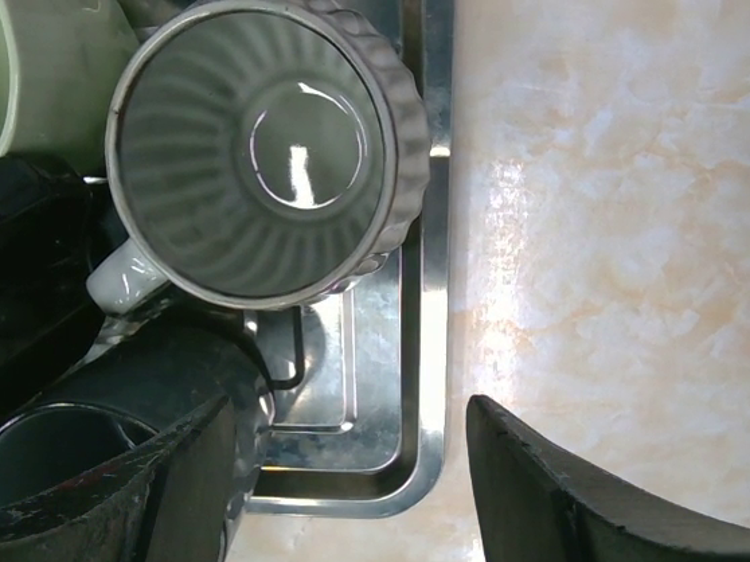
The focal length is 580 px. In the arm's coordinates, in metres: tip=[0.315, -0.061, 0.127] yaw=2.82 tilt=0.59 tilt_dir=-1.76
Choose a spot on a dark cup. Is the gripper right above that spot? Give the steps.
Dark cup: pixel (51, 451)
Where the gripper would land: (377, 300)
Gap right in the image ≈ -0.105 m
Gap up in the image ≈ -0.035 m
Image right, in the arm's axes = (cos(yaw), sin(yaw)) = (cos(2.82), sin(2.82)) = (-0.949, 0.316)
Image up, in the arm's axes = (-sin(yaw), cos(yaw)) = (-0.316, -0.949)
Move = gap right × image right + gap up × image up = -0.105 × (-0.949, 0.316) + (-0.035) × (-0.316, -0.949) = (0.111, 0.000) m
Target = tip + move = (0.315, -0.061) + (0.111, 0.000) = (0.426, -0.061) m
Distance to move = √(0.111² + 0.000²) = 0.111 m
Lined up (within 0.02 m)? 0.111 ≥ 0.02, so no
